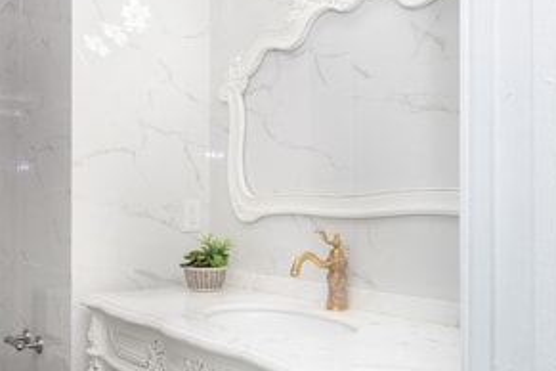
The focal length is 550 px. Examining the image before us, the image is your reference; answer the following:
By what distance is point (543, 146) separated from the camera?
72cm

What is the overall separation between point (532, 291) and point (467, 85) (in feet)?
0.93

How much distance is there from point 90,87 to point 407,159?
4.07 ft

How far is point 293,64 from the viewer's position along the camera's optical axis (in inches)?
80.8

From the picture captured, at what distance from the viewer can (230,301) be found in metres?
1.90

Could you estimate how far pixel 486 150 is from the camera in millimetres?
764

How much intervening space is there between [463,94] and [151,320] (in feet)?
3.65

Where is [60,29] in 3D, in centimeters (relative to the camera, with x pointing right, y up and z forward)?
(-89, 63, 219)

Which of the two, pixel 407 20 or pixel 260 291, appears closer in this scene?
pixel 407 20

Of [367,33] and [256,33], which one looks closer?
[367,33]

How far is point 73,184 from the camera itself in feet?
6.79

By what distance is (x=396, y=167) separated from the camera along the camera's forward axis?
1.71 meters

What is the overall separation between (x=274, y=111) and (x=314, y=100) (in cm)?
21

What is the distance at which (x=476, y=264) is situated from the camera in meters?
0.76

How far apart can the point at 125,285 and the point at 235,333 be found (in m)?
0.92

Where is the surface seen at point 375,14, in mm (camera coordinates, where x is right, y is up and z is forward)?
(287, 520, 1796)

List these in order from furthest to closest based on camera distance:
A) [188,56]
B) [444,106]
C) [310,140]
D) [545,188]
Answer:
1. [188,56]
2. [310,140]
3. [444,106]
4. [545,188]

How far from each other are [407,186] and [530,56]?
96 cm

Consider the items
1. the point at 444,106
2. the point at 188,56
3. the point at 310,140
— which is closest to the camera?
the point at 444,106

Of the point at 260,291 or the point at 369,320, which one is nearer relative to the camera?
the point at 369,320

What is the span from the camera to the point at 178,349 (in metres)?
1.48

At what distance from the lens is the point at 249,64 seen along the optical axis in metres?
2.22

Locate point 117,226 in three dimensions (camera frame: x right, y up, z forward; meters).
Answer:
(-0.66, -0.17, 2.17)
